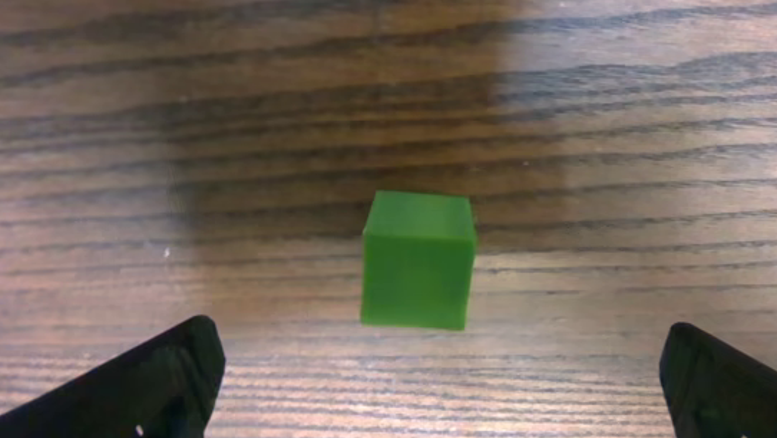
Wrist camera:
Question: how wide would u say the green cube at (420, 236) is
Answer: roughly 2.5 cm

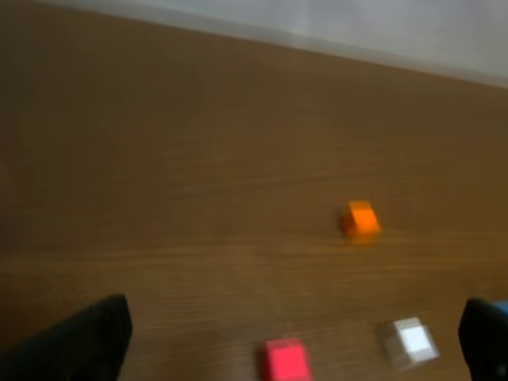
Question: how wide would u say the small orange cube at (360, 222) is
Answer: roughly 3.7 cm

